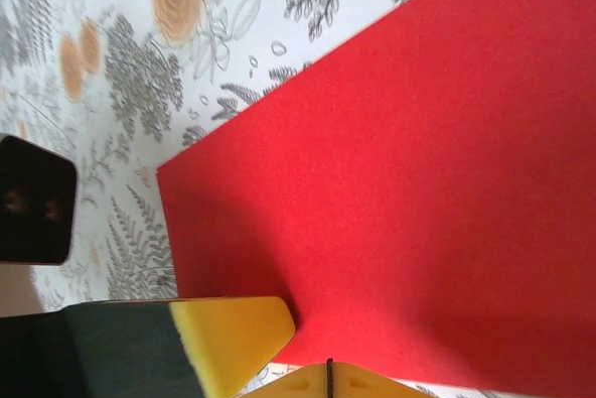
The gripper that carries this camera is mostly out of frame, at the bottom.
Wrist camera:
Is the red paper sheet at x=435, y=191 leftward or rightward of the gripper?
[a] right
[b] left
a

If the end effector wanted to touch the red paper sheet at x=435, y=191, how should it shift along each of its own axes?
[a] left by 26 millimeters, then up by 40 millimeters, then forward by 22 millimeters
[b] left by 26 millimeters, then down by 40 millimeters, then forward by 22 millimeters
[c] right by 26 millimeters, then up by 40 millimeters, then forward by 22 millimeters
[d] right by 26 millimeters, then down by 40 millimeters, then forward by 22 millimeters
c

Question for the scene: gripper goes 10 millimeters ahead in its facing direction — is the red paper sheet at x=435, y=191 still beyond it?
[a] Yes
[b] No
a

